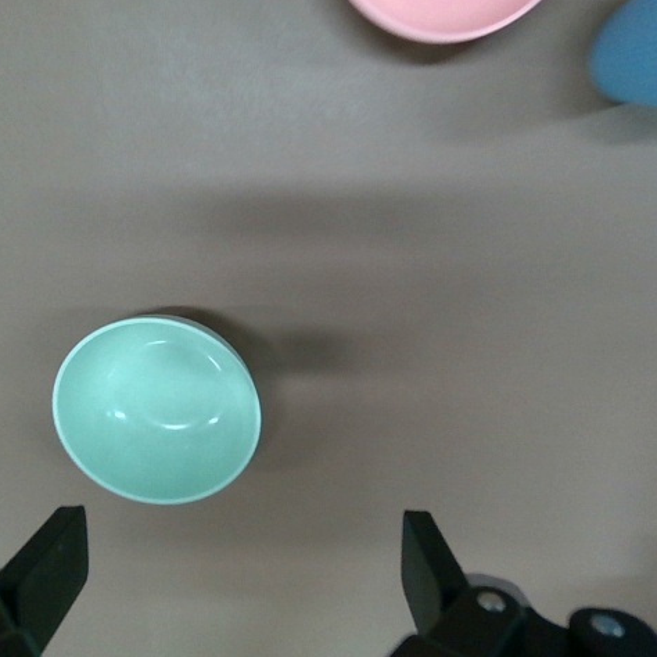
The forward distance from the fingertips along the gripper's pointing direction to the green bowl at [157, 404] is 9 inches.
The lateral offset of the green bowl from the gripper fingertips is 3 inches to the left.
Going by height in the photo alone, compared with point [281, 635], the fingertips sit higher.
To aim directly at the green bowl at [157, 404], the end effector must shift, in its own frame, down.
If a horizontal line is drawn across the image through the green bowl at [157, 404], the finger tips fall below it.
